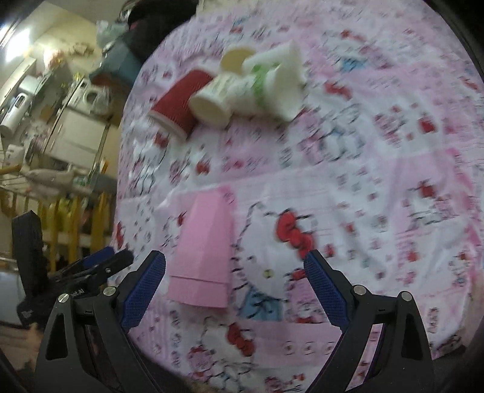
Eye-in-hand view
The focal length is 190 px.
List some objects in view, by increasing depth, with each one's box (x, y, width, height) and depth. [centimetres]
- pink paper box: [167, 190, 67, 118], 16.5 cm
- white paper cup: [242, 41, 64, 43], 18.2 cm
- white paper cup: [227, 64, 76, 57], 18.3 cm
- white paper cup: [220, 44, 36, 31], 23.5 cm
- white paper cup: [188, 73, 49, 55], 23.6 cm
- red paper cup: [149, 70, 64, 70], 25.5 cm

